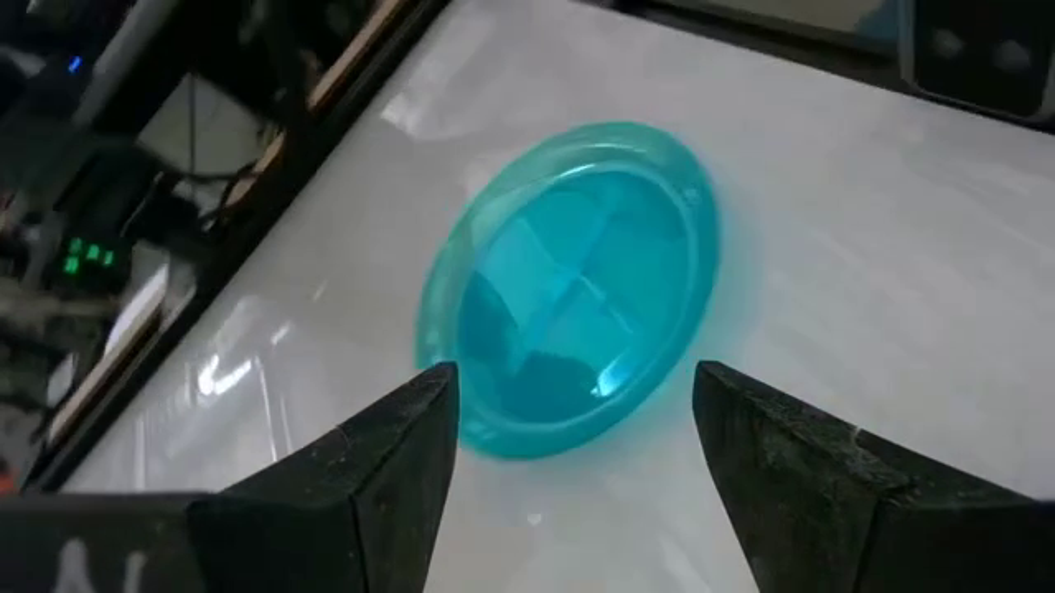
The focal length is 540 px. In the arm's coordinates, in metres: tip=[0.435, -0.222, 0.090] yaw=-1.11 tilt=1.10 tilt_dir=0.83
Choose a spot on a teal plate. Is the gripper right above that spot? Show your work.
Teal plate: pixel (566, 295)
Going straight down, the gripper lands at: (726, 494)
Offset right in the image ~ -0.049 m
Offset up in the image ~ 0.095 m
Image right, in the arm's axes = (cos(yaw), sin(yaw)) = (cos(-1.11), sin(-1.11)) = (0.445, -0.896)
Image up, in the arm's axes = (-sin(yaw), cos(yaw)) = (0.896, 0.445)
Move = offset right * image right + offset up * image up = -0.049 * (0.445, -0.896) + 0.095 * (0.896, 0.445) = (0.063, 0.086) m
Goal = tip + move = (0.435, -0.222) + (0.063, 0.086) = (0.498, -0.136) m
Length of the move = sqrt(0.063**2 + 0.086**2) = 0.107 m
Lined up (within 0.02 m)? 0.107 >= 0.02, so no
